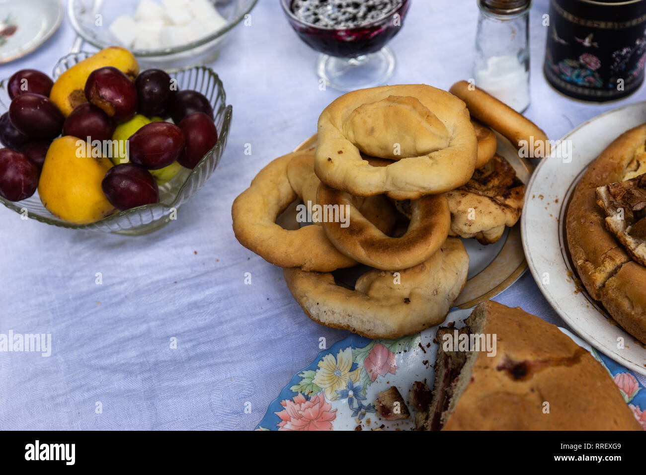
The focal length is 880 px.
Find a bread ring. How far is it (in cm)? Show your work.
Pixel: (385, 296)
Opposite edges: (301, 306), (464, 284)
Size in pixels = sqrt((464 - 301)^2 + (306 - 284)^2) = 164 px
Actual size ≈ 10.5 cm
Depth = focal length * actual size / size in pixels = 880 * 10.5 / 164 = 56.3 cm
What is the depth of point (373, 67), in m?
0.778
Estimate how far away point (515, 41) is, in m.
0.685
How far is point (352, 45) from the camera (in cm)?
70.4
